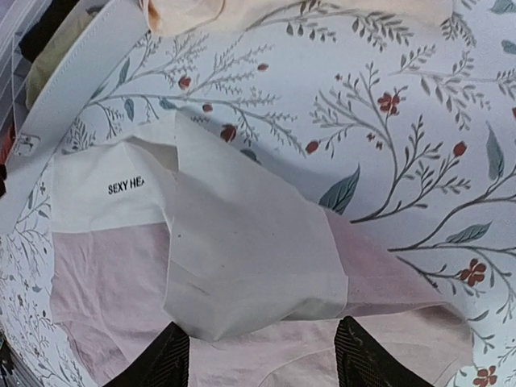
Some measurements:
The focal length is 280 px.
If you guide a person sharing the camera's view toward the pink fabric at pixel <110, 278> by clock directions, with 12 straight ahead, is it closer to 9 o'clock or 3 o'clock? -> 9 o'clock
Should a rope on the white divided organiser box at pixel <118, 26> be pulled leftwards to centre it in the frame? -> No
